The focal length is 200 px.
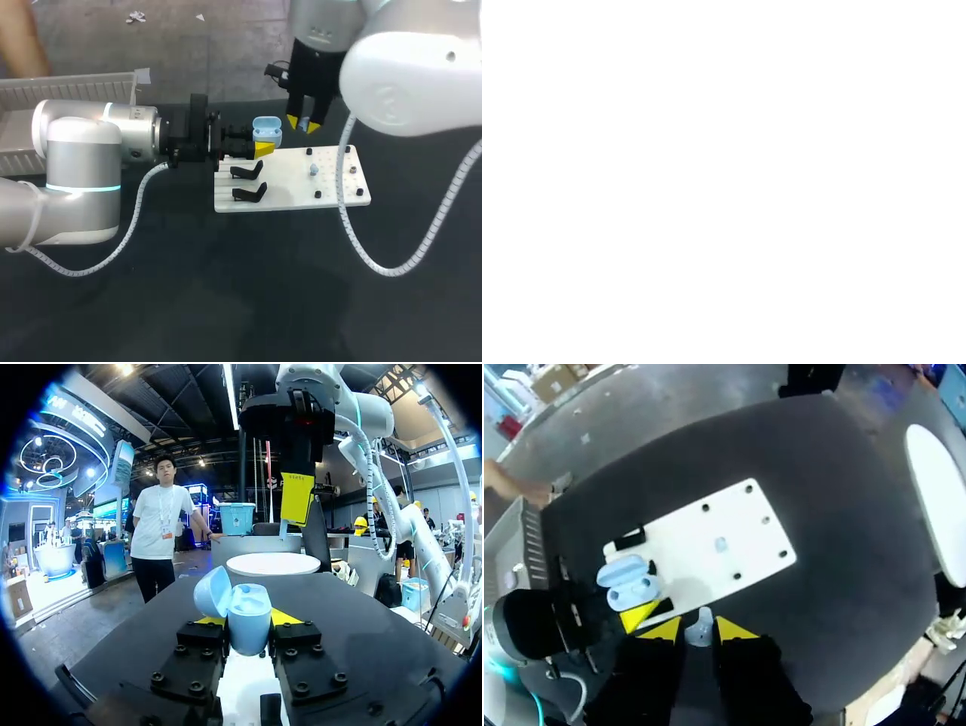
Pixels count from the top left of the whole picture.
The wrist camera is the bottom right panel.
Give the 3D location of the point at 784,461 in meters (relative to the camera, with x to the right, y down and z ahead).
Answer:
(0.114, -0.158, 0.347)

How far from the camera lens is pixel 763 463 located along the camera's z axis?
1.138 feet

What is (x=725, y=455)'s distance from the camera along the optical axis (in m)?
0.352

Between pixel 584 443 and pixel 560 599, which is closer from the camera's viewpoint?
pixel 560 599

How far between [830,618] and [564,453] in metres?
2.134

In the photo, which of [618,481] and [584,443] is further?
[584,443]

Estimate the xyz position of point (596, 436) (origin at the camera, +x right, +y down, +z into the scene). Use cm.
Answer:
(-106.4, -93.3, 127.4)

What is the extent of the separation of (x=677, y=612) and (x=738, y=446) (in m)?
0.316

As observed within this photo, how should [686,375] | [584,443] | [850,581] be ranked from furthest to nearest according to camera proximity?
[686,375] → [584,443] → [850,581]

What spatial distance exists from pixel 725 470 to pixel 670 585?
22.0 cm

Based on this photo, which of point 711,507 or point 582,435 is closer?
point 711,507

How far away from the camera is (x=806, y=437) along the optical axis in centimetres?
35.7

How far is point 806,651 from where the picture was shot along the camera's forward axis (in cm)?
28.1

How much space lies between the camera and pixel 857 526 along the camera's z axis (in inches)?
12.53

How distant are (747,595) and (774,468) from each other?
0.739 feet

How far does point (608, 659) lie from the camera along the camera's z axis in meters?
0.276

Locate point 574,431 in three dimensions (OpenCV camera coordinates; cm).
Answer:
(-142.8, -113.1, 131.6)

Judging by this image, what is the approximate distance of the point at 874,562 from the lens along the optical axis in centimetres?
30.4

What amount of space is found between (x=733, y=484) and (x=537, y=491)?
3.933 ft

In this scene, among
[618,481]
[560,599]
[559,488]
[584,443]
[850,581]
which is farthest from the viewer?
[584,443]

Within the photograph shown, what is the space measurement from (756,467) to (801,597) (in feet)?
0.772

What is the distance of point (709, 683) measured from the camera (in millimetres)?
272

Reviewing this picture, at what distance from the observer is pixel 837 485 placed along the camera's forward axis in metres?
0.335
